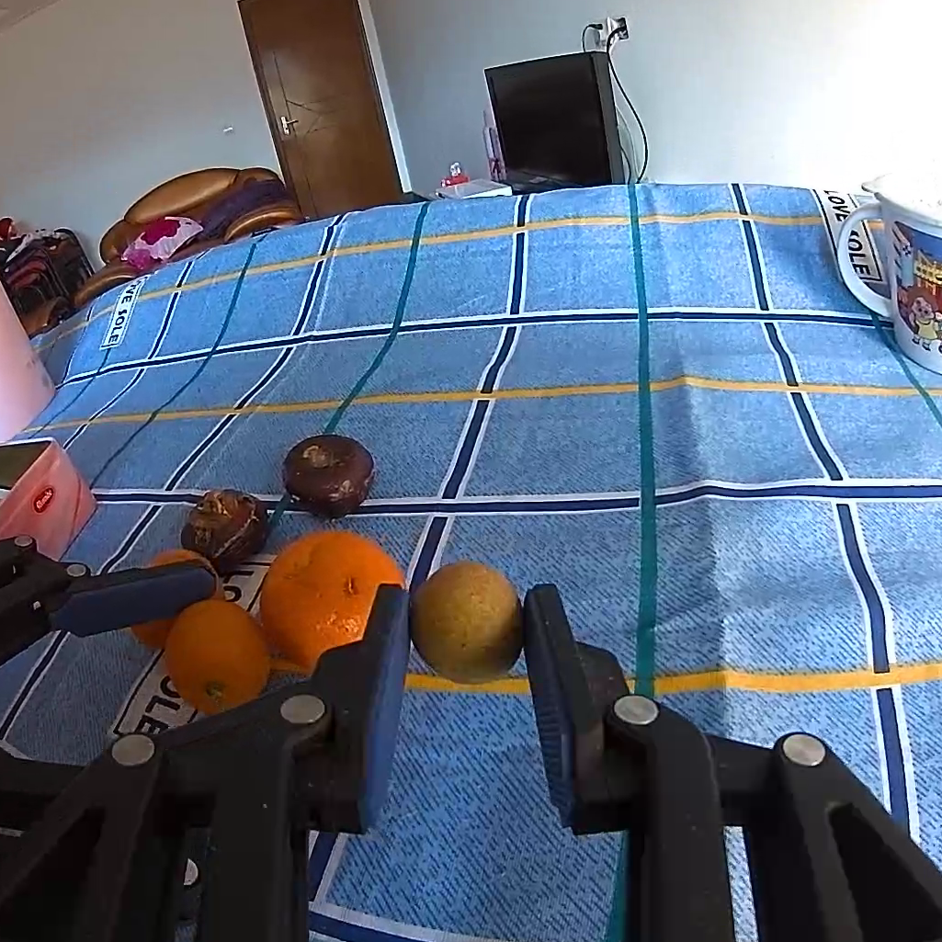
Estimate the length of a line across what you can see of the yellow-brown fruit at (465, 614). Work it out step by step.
Physical size ≈ 2.6 cm
Edges: (463, 560), (468, 683)
Apparent size = sqrt((468 - 463)^2 + (683 - 560)^2) = 123 px
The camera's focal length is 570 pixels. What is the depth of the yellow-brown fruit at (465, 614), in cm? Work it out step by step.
Depth = focal length * physical size / apparent size = 570 * 2.6 / 123 = 12.0 cm
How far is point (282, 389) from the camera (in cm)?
33.6
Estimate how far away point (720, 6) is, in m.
0.901
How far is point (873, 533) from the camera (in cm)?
16.3
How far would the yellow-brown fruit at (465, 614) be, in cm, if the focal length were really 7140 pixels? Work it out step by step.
Depth = focal length * physical size / apparent size = 7140 * 2.6 / 123 = 150.9 cm
